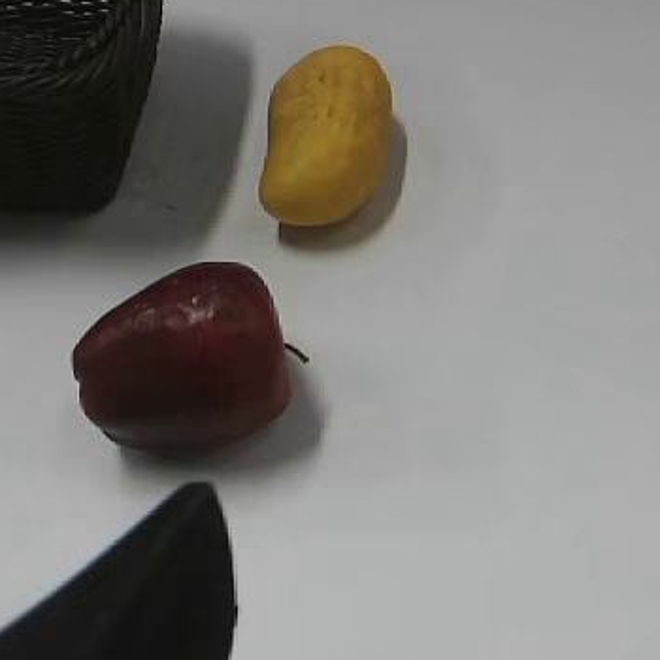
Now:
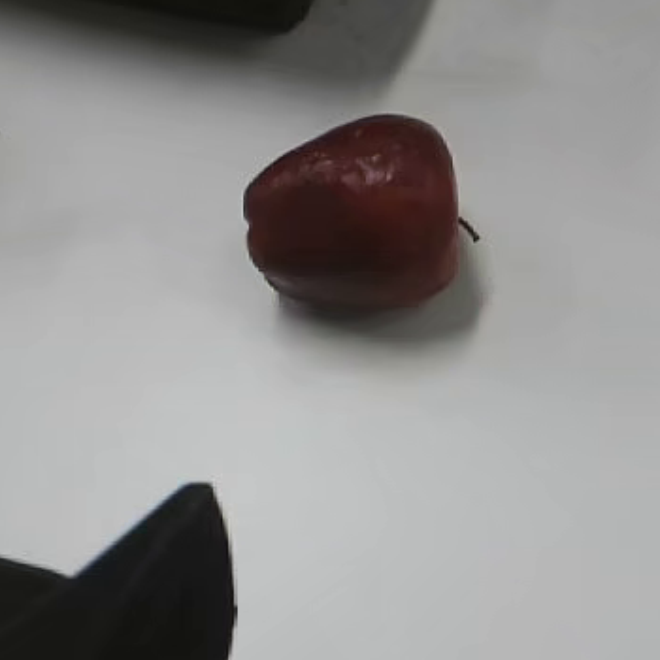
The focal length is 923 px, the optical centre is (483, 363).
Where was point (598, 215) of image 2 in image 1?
[418, 327]
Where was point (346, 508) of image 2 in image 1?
hidden
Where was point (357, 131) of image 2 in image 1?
[175, 279]
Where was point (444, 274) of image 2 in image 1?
[279, 398]
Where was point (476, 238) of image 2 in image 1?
[305, 360]
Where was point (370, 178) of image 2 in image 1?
[192, 318]
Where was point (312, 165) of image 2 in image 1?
[134, 316]
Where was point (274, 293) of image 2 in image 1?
[114, 445]
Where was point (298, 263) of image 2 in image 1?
[133, 410]
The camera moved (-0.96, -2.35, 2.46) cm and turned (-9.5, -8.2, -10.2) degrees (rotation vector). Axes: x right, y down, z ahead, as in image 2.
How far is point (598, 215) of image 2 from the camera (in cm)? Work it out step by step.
Same point in image 1: (418, 327)
Lens distortion: small
Without the rotation = (418, 327) rotated by (9.5, 8.2, 10.2) degrees = (571, 172)
Shift in y = 172 - 215 = -43 px
Pixels from centre = 172 - 363 = -191 px
Depth = (focal length * move down - pixels from centre * move ahead) / shift = (923 * (-2.35) - (-191) * 2.46) / (-43) = (-2169.05 - (-469.86)) / (-43) = -1699.19 / (-43) = 39.5 cm
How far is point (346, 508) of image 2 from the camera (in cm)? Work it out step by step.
Same point in image 1: hidden, so can't triangulate
Depth by eye: about 33.4 cm
